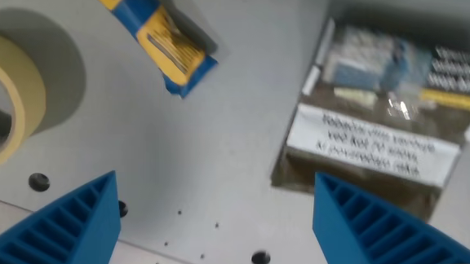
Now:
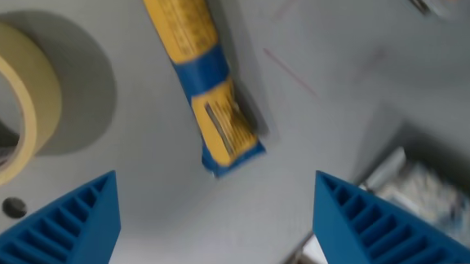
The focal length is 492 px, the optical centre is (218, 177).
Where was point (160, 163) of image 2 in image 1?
[138, 105]
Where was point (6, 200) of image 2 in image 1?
[31, 176]
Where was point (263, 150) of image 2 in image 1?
[215, 63]
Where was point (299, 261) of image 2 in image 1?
[288, 154]
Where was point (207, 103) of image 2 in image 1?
[148, 34]
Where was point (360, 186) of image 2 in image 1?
[313, 68]
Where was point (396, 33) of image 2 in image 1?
out of view
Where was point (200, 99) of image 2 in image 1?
[141, 33]
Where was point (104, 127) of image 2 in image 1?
[82, 89]
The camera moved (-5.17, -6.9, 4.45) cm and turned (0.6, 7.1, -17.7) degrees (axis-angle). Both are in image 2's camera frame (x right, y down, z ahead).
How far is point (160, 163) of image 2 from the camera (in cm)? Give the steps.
Match in image 1: (138, 105)
Lens distortion: small
With the camera's turn undone = (138, 105) rotated by (-0.6, -7.1, 17.7) degrees = (101, 78)
Shift in y = 78 - 163 = -85 px
Pixels from centre = 78 - 177 = -99 px
Depth = (focal length * move down - pixels from centre * move ahead) / shift = (492 * (-6.9) - (-99) * 4.45) / (-85) = (-3394.8 - (-440.55)) / (-85) = -2954.25 / (-85) = 34.8 cm
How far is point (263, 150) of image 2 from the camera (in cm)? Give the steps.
Match in image 1: (215, 63)
Lens distortion: small
With the camera's turn undone = (215, 63) rotated by (-0.6, -7.1, 17.7) degrees = (189, 63)
Shift in y = 63 - 150 = -87 px
Pixels from centre = 63 - 177 = -114 px
Depth = (focal length * move down - pixels from centre * move ahead) / shift = (492 * (-6.9) - (-114) * 4.45) / (-87) = (-3394.8 - (-507.3)) / (-87) = -2887.5 / (-87) = 33.2 cm
